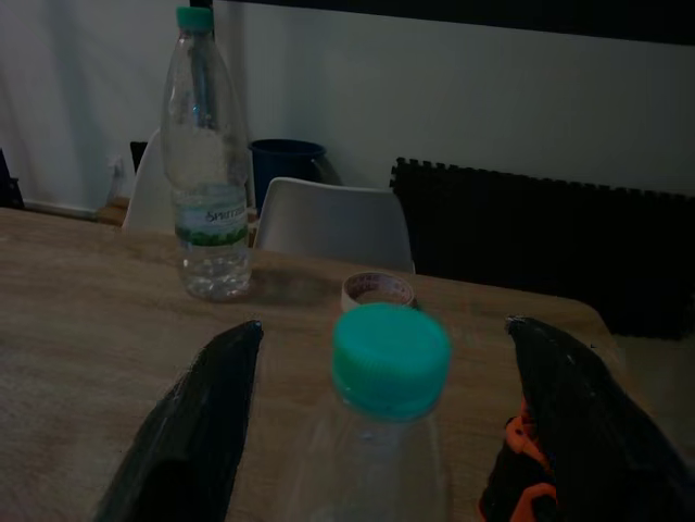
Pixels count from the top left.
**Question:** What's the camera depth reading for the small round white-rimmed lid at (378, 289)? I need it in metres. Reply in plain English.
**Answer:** Maybe 0.541 meters.

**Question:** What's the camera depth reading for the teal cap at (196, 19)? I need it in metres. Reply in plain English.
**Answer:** Maybe 0.367 meters.

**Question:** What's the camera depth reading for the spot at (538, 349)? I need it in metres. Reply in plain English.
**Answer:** Maybe 0.094 meters.

